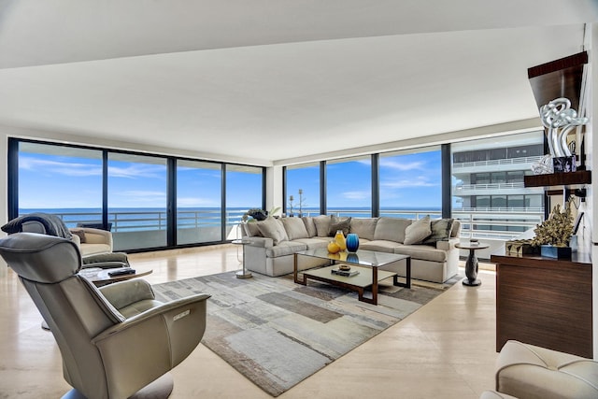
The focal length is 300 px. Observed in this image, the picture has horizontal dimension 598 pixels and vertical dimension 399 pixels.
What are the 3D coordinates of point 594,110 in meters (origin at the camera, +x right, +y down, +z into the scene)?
(1.50, -0.45, 1.52)

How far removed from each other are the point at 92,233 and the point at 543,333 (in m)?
6.06

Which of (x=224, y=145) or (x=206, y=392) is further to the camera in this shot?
(x=224, y=145)

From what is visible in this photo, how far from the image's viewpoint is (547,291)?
1.85 m

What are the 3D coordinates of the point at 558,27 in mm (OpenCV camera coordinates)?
(1833, -1215, 2115)

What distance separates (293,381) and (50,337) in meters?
2.14

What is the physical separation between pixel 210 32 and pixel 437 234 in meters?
4.11

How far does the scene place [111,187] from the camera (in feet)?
19.9

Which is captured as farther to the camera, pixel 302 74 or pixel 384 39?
pixel 302 74

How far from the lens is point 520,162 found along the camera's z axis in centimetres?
497

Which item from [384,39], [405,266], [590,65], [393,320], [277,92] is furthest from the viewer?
[405,266]

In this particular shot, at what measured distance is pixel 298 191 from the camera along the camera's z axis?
8.36m

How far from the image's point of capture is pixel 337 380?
6.21 feet

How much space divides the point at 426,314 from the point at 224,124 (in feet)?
12.6

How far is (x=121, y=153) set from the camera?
6.20 m

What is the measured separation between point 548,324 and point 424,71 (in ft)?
7.33

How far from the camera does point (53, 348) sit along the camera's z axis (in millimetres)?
2322

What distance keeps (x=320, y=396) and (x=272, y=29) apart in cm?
204

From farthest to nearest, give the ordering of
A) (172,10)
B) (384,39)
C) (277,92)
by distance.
(277,92) → (384,39) → (172,10)

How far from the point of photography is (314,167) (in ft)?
26.8

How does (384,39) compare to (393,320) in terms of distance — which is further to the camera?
(393,320)

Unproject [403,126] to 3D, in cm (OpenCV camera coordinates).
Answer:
(168, -118, 482)

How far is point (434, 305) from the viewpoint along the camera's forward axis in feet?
10.8
